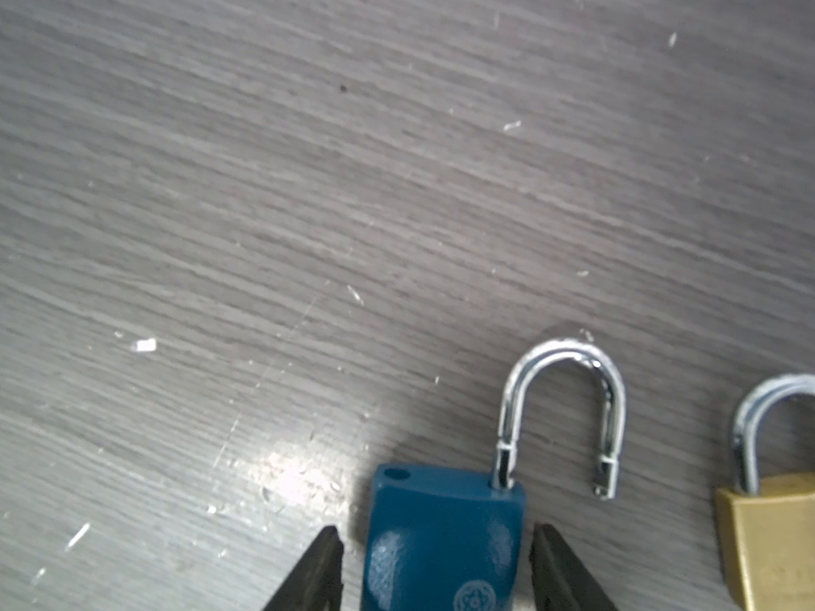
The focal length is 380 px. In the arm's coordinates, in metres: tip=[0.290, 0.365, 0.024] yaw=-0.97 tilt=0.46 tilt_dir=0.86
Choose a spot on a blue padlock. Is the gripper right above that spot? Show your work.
Blue padlock: at (446, 520)
Where the gripper would land: (434, 546)
Gap right in the image ≈ 0.003 m
Gap up in the image ≈ 0.009 m
Image right, in the arm's axes = (cos(yaw), sin(yaw)) = (cos(-0.97), sin(-0.97)) = (0.565, -0.825)
Image up, in the arm's axes = (-sin(yaw), cos(yaw)) = (0.825, 0.565)
Move = gap right × image right + gap up × image up = 0.003 × (0.565, -0.825) + 0.009 × (0.825, 0.565) = (0.009, 0.003) m
Goal = tip + move = (0.290, 0.365) + (0.009, 0.003) = (0.299, 0.368) m
Length of the move = √(0.009² + 0.003²) = 0.009 m
Lined up (within 0.02 m)? 0.009 < 0.02, so yes
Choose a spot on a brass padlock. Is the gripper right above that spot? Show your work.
Brass padlock: at (806, 527)
Where the gripper would land: (434, 546)
Gap right in the image ≈ 0.085 m
Gap up in the image ≈ 0.007 m
Image right, in the arm's axes = (cos(yaw), sin(yaw)) = (cos(-0.97), sin(-0.97)) = (0.565, -0.825)
Image up, in the arm's axes = (-sin(yaw), cos(yaw)) = (0.825, 0.565)
Move = gap right × image right + gap up × image up = 0.085 × (0.565, -0.825) + 0.007 × (0.825, 0.565) = (0.054, -0.066) m
Goal = tip + move = (0.290, 0.365) + (0.054, -0.066) = (0.344, 0.299) m
Length of the move = √(0.054² + (-0.066)²) = 0.085 m
Lined up (within 0.02 m)? 0.085 ≥ 0.02, so no
